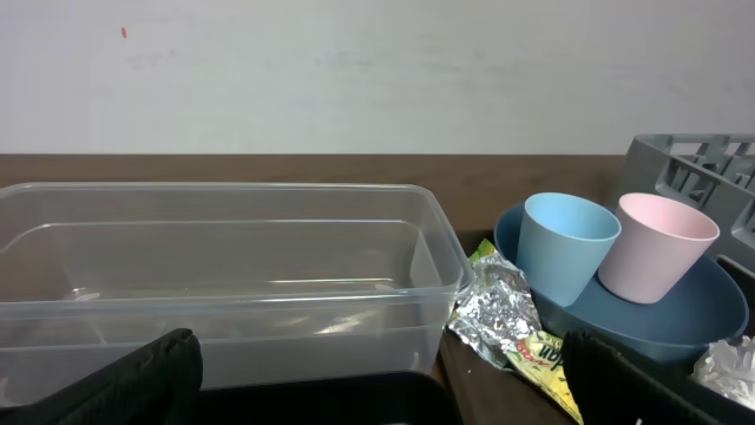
The axial distance from the jaws to the blue plate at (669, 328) is 0.179 m.
In the photo, the blue plate is found to the right of the gripper.
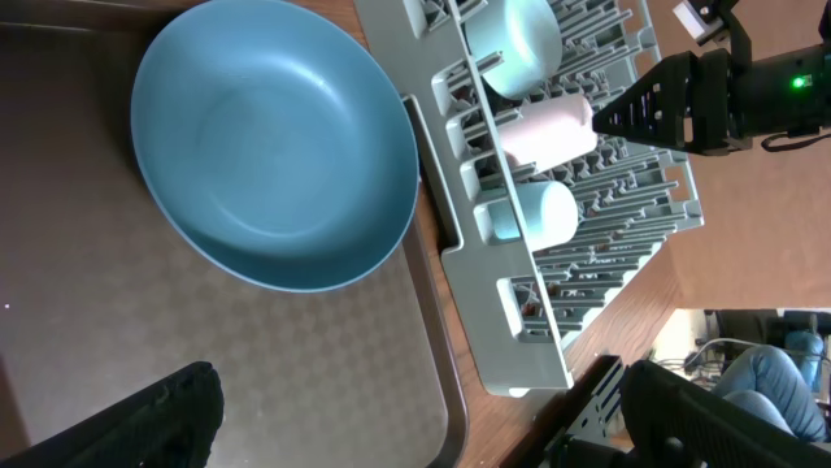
The axial distance from the jaws to the whitish pale-blue bowl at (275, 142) is 0.249 m.
In the photo, the whitish pale-blue bowl is found to the left of the gripper.
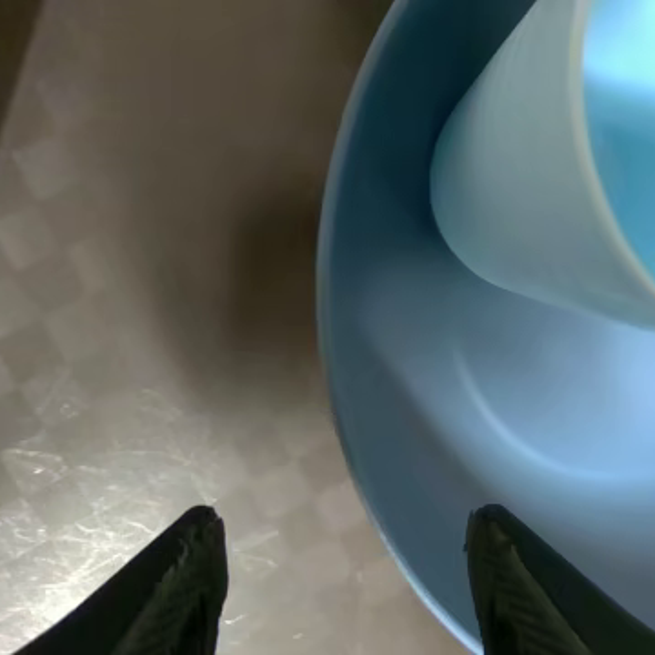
The axial distance from the jaws to the blue plate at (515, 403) is 0.069 m.
In the photo, the blue plate is found to the right of the gripper.
